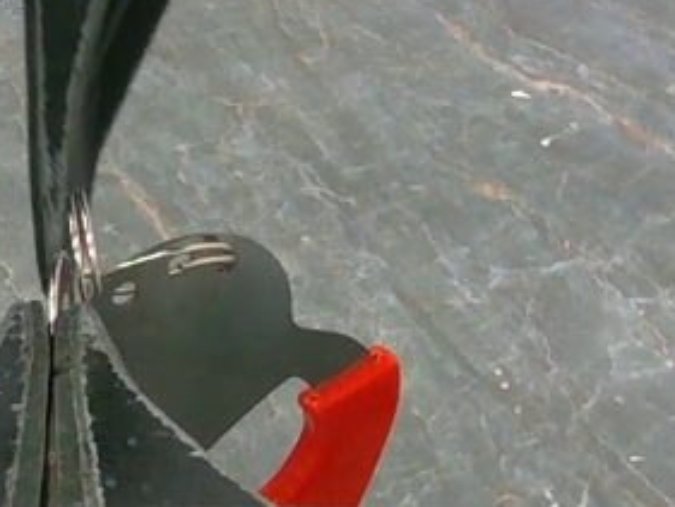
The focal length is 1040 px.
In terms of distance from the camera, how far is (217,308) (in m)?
0.240

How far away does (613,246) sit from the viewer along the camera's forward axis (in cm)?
55.0

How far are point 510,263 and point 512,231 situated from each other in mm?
23

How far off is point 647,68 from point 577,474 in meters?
0.315

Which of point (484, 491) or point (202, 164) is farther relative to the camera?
point (202, 164)

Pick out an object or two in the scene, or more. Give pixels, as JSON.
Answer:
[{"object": "red fob", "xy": [335, 428]}]

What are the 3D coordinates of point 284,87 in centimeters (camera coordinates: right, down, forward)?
(-3.3, -10.0, 63.7)

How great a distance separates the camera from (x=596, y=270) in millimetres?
537

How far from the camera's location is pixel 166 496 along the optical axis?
8.2 centimetres

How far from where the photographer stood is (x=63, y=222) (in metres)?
0.176

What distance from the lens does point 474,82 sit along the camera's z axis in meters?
0.654

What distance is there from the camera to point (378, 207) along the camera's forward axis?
559 millimetres

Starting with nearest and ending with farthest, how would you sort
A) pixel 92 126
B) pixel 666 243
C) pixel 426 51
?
pixel 92 126 < pixel 666 243 < pixel 426 51

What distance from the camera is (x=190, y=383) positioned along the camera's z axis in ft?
0.769

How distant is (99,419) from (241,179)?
47.6 cm

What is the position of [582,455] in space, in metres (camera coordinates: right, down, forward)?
(0.092, 0.079, 0.452)

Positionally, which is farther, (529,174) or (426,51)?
(426,51)

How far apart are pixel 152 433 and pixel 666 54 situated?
64.3 cm
